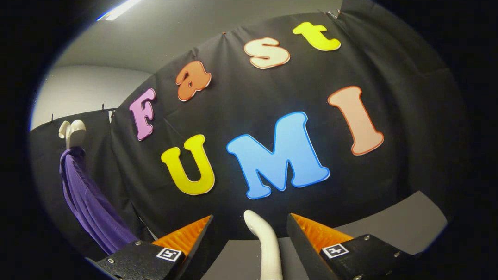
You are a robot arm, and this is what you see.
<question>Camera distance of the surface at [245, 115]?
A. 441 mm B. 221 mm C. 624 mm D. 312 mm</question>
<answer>C.</answer>
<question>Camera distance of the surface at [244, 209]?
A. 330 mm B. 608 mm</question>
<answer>B.</answer>
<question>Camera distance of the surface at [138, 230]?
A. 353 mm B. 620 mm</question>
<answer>B.</answer>
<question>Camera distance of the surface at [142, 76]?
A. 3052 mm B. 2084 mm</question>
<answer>B.</answer>
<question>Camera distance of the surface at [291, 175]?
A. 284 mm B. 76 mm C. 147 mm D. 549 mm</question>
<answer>D.</answer>
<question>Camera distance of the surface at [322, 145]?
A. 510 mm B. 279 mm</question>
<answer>A.</answer>
